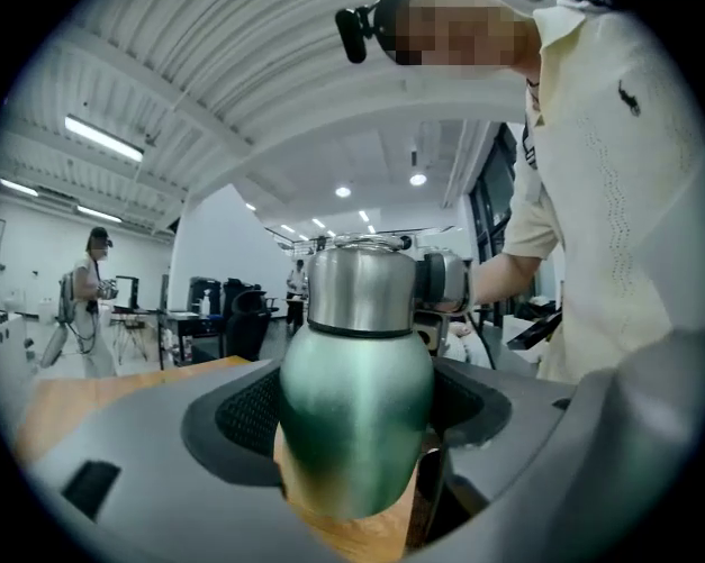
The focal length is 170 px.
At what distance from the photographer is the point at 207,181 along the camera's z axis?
1.869 meters

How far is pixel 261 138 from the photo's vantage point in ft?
4.917

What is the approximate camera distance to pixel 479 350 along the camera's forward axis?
3.011ft

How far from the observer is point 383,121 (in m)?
1.231

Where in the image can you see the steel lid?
(361, 288)

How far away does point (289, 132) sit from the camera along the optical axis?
1.381m
